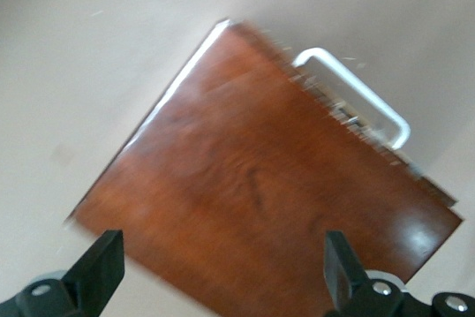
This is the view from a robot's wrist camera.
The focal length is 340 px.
If the end effector should aim straight at the handle, what in-plane move is needed?
1: left 12cm, down 12cm 2: left 12cm, up 12cm 3: right 12cm, down 12cm 4: right 12cm, up 12cm
Answer: 4
Camera-to-handle range?
1: 31cm 2: 54cm 3: 95cm 4: 17cm
Answer: 2
